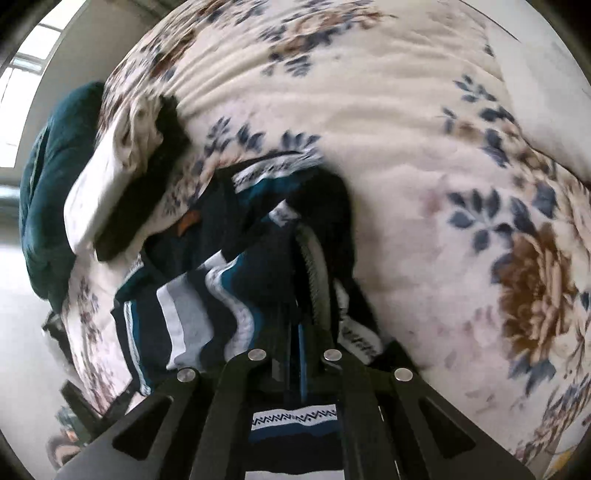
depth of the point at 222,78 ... 285 millimeters.
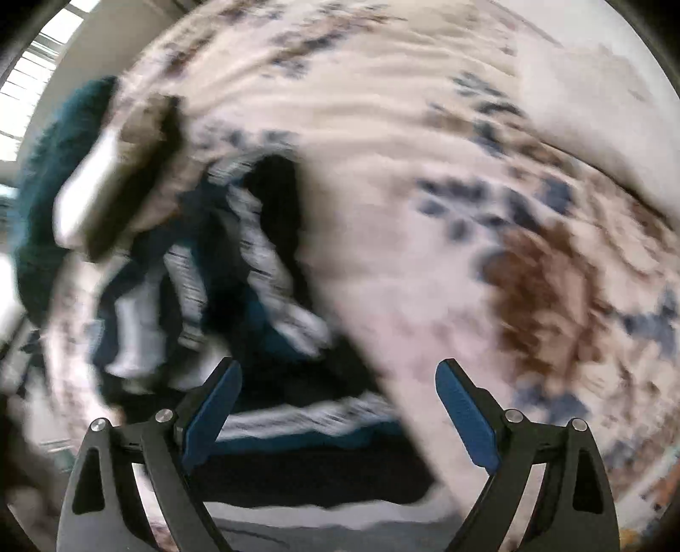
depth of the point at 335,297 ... 218 millimeters.
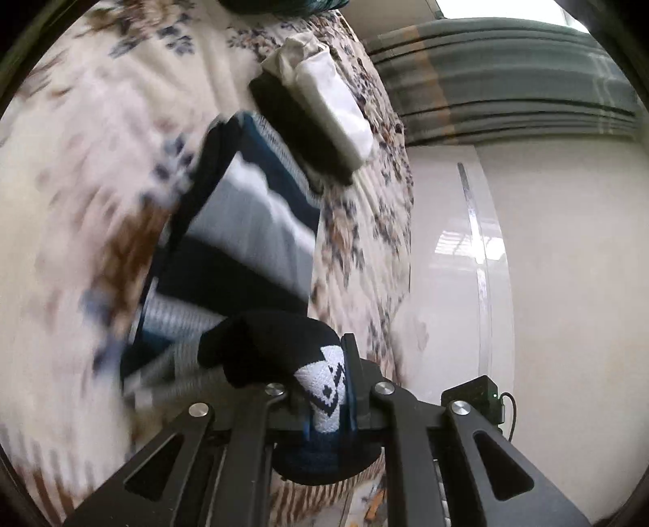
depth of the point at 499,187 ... 1110 millimeters.
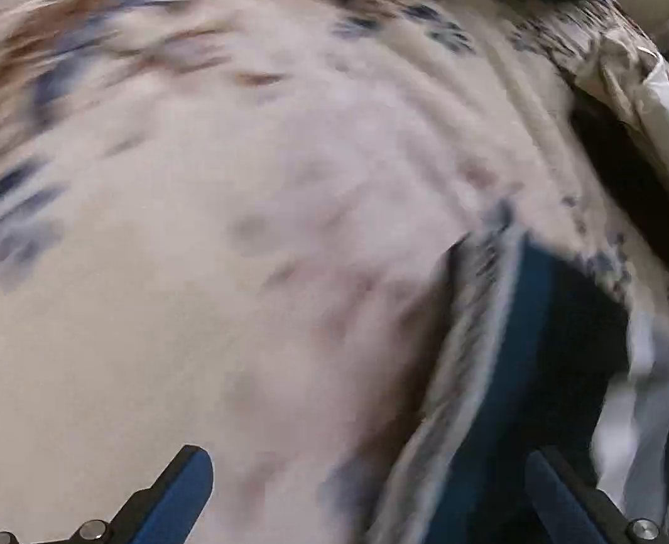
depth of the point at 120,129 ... 174 millimeters.
